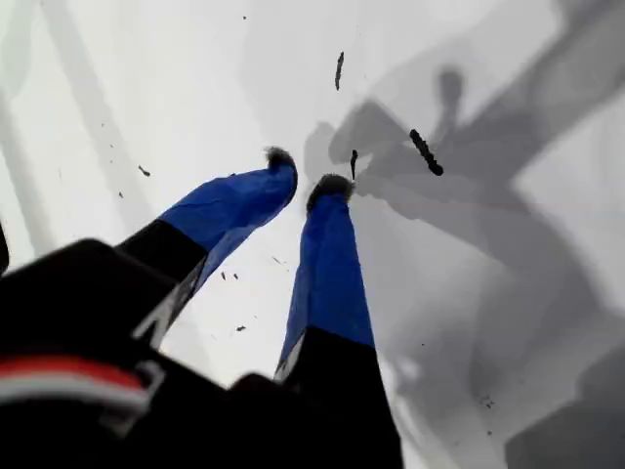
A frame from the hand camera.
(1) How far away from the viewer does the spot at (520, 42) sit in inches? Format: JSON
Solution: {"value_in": 4.9}
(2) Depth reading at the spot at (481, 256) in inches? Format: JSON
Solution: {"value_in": 5.8}
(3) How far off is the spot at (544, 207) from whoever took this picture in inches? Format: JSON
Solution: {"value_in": 5.2}
